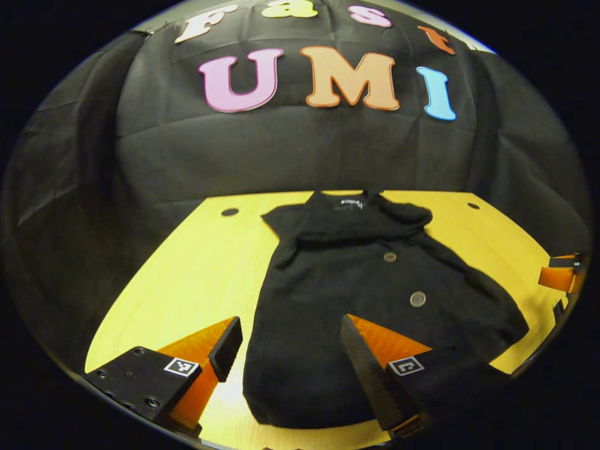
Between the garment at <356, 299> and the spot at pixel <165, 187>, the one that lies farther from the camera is the spot at pixel <165, 187>.
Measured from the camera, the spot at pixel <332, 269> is twenty-seven centimetres away.
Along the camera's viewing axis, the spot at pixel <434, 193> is sixty centimetres out.
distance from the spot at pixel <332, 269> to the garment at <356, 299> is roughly six centimetres
